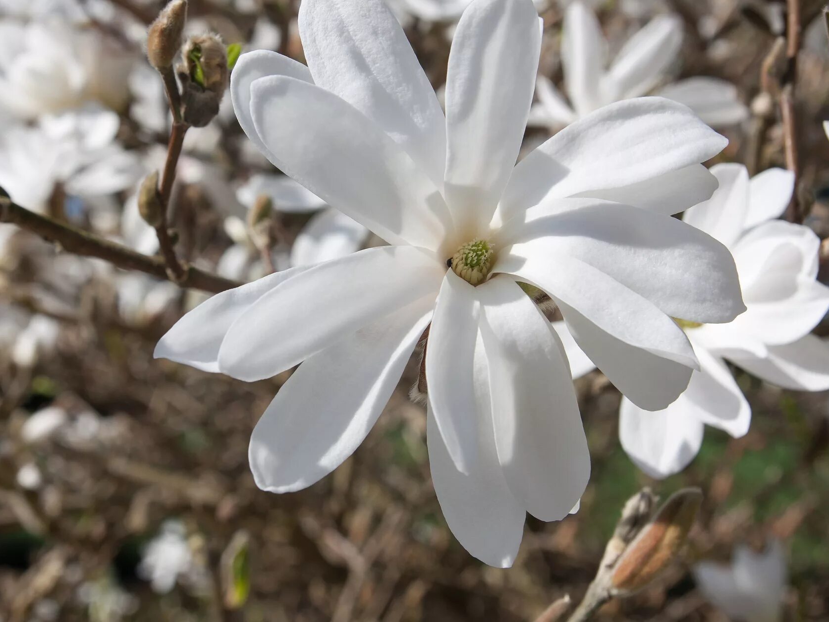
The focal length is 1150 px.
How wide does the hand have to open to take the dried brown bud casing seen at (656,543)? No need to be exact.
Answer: Approx. 0.01 meters
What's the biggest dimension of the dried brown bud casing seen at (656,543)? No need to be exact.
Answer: Approx. 0.03 meters
